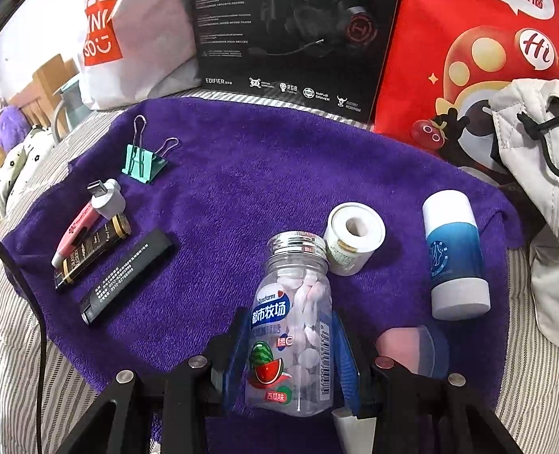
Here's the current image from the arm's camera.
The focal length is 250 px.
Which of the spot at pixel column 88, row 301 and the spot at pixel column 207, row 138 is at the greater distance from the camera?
spot at pixel column 207, row 138
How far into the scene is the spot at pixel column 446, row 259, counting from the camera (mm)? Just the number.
109
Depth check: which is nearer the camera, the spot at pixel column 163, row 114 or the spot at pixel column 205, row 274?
spot at pixel column 205, row 274
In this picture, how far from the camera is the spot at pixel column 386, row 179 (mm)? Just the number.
161
